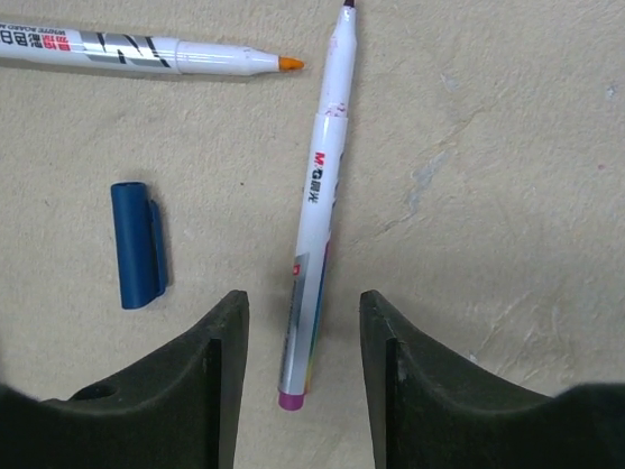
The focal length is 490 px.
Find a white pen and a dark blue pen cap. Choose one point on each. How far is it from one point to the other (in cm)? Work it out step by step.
White pen: at (43, 45), depth ≈ 14.0 cm
Dark blue pen cap: at (139, 233), depth ≈ 15.4 cm
Gap in the image plane ≈ 5.9 cm
Depth gap = 15.4 - 14.0 = 1.4 cm
Distance = √(gap in the image plane² + depth gap²) = √(5.9² + 1.4²) = 6.1 cm
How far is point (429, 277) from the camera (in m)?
0.158
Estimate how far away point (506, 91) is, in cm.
14.0
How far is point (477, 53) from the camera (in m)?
0.138
